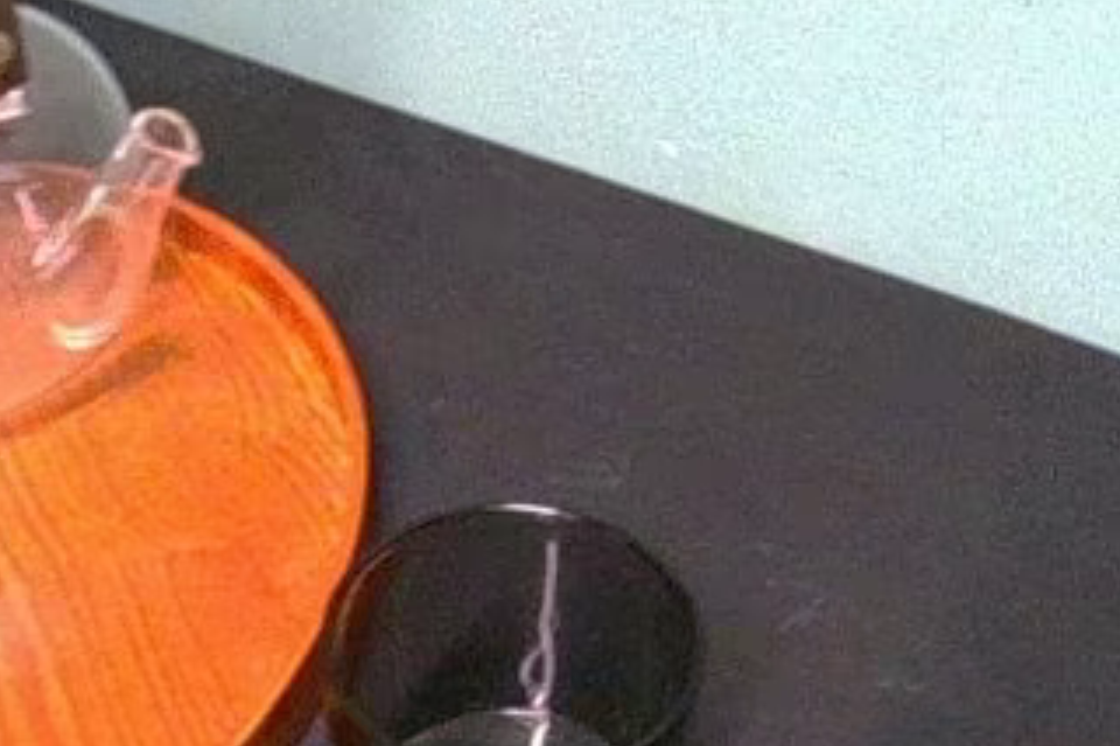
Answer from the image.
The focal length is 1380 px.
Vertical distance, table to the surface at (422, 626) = 36mm
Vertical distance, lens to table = 228mm
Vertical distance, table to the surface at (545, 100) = 17mm
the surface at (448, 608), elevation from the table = 39mm
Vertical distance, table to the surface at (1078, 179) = 42mm
